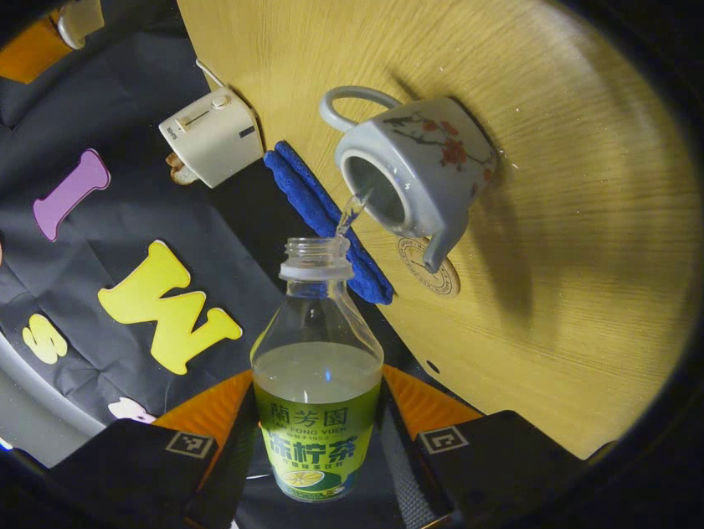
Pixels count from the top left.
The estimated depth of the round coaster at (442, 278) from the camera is 0.294 m.
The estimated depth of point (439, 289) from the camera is 0.317 m.
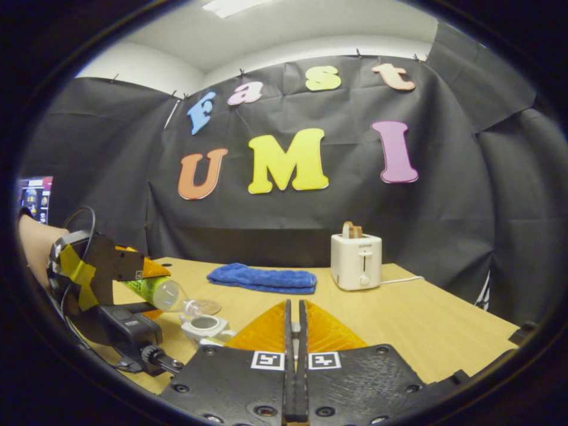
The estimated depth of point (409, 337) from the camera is 0.199 m.
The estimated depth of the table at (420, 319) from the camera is 0.242 m.
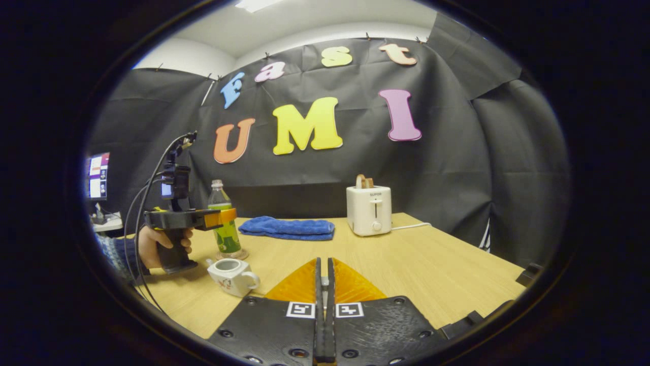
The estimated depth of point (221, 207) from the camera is 0.304 m.
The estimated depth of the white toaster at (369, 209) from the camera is 0.467 m.
